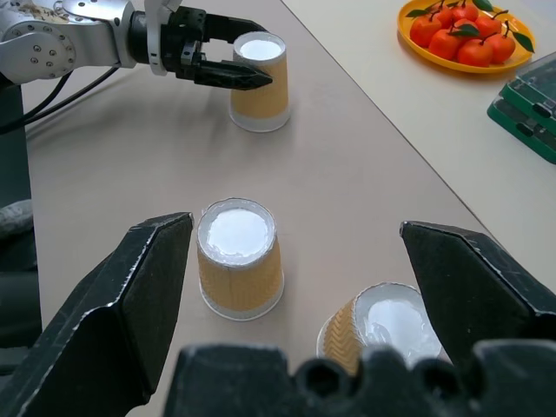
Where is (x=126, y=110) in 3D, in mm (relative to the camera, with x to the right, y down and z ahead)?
(-169, -110, 391)

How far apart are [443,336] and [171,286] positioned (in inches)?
2.61

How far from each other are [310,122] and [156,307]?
0.358m

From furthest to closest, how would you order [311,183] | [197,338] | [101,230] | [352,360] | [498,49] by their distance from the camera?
[498,49]
[311,183]
[101,230]
[197,338]
[352,360]

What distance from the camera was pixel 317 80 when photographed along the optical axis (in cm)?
45.0

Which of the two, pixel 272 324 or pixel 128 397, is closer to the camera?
pixel 128 397

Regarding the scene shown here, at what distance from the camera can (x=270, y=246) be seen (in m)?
0.218

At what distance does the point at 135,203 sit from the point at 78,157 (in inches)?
3.42

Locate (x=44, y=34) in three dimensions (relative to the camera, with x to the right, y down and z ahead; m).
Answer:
(-0.194, -0.146, 0.289)

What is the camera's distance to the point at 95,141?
0.362 meters

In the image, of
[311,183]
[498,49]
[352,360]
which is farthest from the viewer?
[498,49]

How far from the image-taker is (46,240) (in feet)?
0.970

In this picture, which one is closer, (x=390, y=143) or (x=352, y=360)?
(x=352, y=360)

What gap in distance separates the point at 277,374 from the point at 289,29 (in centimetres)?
56.0

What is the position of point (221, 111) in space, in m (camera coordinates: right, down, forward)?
(-0.062, -0.111, 0.401)

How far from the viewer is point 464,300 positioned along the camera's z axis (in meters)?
0.074

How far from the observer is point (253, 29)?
362mm

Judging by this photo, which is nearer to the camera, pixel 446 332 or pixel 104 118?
pixel 446 332

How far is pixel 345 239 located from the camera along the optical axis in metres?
0.315

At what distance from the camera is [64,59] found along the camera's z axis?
1.011 feet

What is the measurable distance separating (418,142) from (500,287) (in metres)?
0.362

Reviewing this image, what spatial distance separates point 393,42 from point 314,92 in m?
0.178

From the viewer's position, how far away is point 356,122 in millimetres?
405
